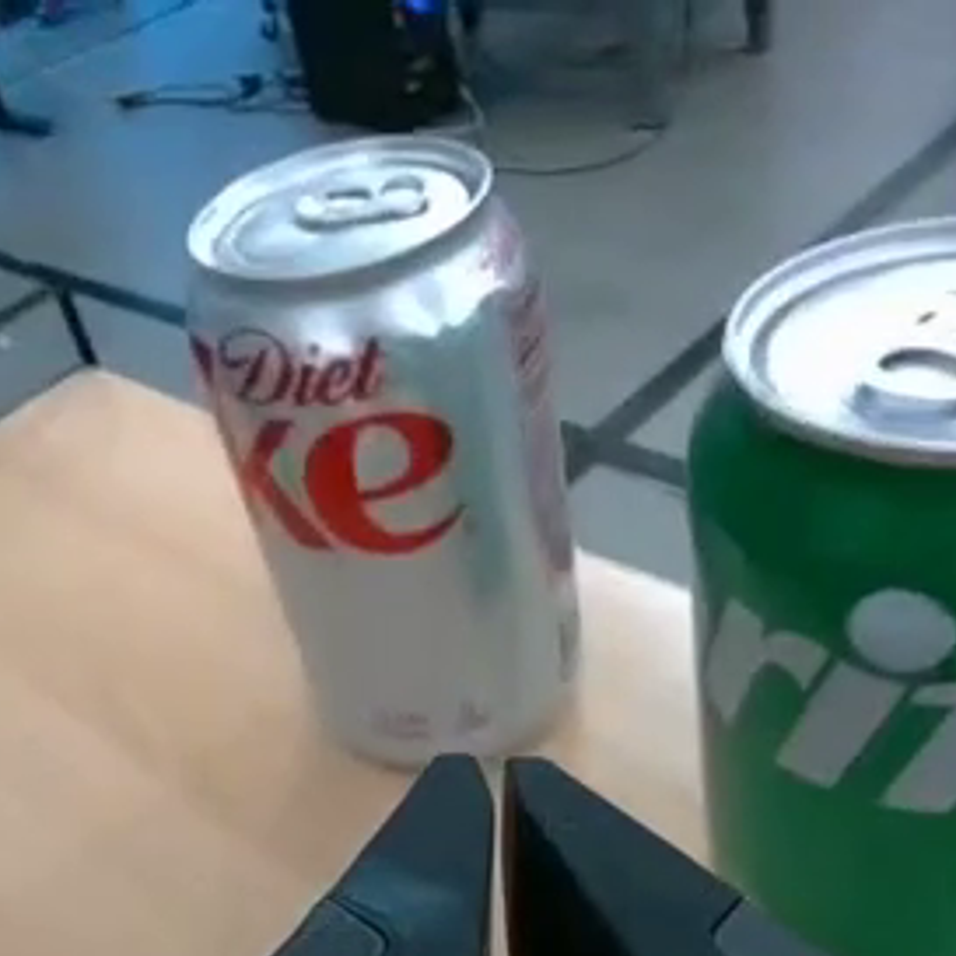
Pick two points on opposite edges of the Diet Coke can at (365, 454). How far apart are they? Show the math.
Actual size: about 6.1 cm
Edge pixels: (237, 471), (557, 429)
Apparent size = sqrt((557 - 237)^2 + (471 - 429)^2) = 323 px
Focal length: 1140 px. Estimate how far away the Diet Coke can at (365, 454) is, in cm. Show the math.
Depth = focal length * actual size / apparent size = 1140 * 6.1 / 323 = 21.5 cm
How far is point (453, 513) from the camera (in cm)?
20.9
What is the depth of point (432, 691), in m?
0.239
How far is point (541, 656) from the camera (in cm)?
25.0
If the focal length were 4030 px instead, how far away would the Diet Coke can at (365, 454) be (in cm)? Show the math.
Depth = focal length * actual size / apparent size = 4030 * 6.1 / 323 = 76.1 cm
